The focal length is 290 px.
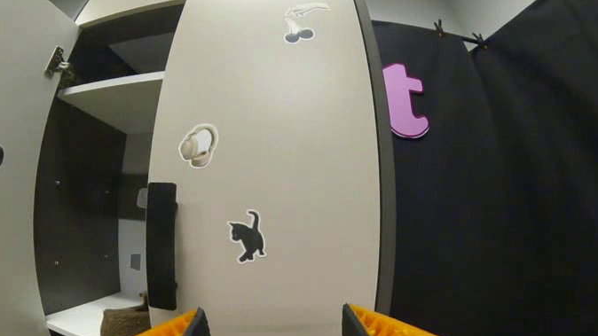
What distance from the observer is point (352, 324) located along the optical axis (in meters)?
0.119

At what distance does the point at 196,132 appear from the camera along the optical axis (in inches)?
11.02

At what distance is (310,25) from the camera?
0.313 m

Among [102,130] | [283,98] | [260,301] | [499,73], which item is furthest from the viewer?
[499,73]

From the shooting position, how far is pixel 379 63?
29.8cm

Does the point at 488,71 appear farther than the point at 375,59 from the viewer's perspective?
Yes

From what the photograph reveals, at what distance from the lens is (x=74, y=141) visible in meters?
0.377

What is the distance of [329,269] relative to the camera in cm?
25.1

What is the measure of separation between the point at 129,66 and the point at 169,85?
359mm

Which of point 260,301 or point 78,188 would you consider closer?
point 260,301

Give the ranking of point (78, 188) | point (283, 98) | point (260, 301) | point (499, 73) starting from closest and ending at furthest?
1. point (260, 301)
2. point (283, 98)
3. point (78, 188)
4. point (499, 73)

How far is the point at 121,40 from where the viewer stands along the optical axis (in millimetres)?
406

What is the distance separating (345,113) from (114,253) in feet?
1.873

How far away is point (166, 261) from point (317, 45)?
311 mm

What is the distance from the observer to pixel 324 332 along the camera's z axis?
0.237 m

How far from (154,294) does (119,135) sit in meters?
0.455

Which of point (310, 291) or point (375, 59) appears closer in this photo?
point (310, 291)

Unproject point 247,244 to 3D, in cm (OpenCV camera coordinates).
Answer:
(-4.8, 8.2, 25.6)

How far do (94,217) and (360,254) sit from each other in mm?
495

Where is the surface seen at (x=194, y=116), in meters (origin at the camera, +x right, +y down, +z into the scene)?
(-0.111, -0.064, 0.284)

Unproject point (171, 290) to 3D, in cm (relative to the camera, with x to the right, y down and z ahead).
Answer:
(-11.9, 13.4, 22.7)

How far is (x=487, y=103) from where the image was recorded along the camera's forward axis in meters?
0.763

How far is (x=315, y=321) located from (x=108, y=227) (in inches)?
19.26
